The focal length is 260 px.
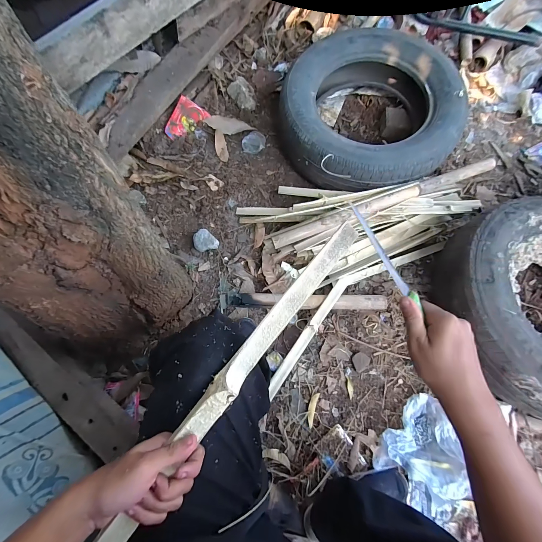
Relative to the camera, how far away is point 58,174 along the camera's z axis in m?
0.35

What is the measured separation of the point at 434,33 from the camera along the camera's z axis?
1.23 meters

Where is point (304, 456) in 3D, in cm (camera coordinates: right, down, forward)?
(8.8, 49.0, 69.4)

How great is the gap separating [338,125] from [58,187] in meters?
1.03

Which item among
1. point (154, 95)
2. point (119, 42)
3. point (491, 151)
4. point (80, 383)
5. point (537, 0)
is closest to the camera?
point (80, 383)

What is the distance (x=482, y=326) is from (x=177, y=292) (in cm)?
76.0

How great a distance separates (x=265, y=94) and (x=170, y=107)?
0.40 meters

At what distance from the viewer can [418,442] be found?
70.3cm

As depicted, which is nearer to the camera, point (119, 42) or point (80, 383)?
point (80, 383)

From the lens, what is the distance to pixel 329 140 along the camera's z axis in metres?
0.81

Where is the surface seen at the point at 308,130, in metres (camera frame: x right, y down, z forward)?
(0.119, -0.443, 0.830)

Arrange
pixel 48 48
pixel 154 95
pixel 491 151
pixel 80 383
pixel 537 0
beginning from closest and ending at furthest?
pixel 80 383, pixel 48 48, pixel 154 95, pixel 491 151, pixel 537 0

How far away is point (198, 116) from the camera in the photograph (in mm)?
1005

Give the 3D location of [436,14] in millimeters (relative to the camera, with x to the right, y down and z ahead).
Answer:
(708, -1097, 1128)

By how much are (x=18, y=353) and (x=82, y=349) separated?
120mm

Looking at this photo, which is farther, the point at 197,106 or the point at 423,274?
the point at 197,106

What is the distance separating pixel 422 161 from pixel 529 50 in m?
0.93

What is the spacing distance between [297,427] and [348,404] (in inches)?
6.18

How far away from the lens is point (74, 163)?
35.0 cm

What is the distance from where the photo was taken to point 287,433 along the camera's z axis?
2.333ft

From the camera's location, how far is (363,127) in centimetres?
108.2

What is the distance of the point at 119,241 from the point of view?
1.501ft

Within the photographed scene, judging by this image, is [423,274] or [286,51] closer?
[423,274]
